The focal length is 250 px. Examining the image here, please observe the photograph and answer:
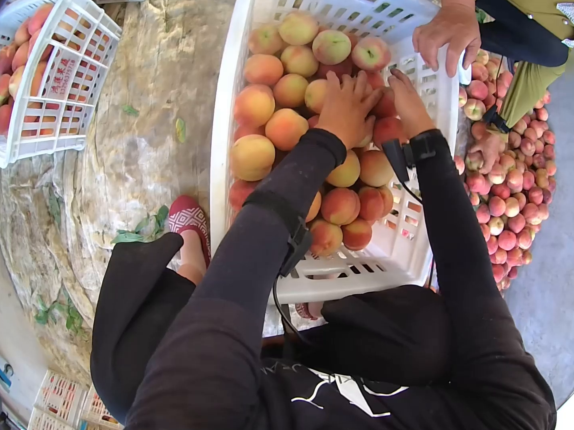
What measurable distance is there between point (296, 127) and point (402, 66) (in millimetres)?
286

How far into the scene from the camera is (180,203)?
0.55 metres

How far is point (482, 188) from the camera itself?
0.61 meters

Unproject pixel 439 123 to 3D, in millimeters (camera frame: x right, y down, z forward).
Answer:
(242, -150, 319)

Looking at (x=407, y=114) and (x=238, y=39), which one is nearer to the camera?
(x=238, y=39)

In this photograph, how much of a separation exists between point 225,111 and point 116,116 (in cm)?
44.4

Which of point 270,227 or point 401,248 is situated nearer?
point 270,227

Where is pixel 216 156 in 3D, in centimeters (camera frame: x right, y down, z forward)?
(-8.0, -6.5, 26.3)

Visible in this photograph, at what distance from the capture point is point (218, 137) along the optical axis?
0.846 feet

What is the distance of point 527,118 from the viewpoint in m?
0.58

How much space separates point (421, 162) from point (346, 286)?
0.22 meters

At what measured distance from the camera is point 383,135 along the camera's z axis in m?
0.40

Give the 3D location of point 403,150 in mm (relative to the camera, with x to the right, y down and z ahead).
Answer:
(175, -99, 334)

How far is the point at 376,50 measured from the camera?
349 mm

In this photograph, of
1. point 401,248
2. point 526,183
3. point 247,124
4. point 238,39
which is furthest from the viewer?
point 526,183

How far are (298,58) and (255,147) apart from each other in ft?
0.66

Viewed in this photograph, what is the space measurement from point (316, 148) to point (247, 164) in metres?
0.11

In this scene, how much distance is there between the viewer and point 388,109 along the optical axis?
1.281 feet

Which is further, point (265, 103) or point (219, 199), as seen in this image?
point (265, 103)

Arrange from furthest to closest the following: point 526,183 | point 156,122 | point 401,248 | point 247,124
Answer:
point 526,183 > point 156,122 > point 401,248 > point 247,124

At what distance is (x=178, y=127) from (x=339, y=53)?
38.6cm

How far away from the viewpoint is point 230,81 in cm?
24.0

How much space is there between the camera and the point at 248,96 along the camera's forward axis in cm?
33.8
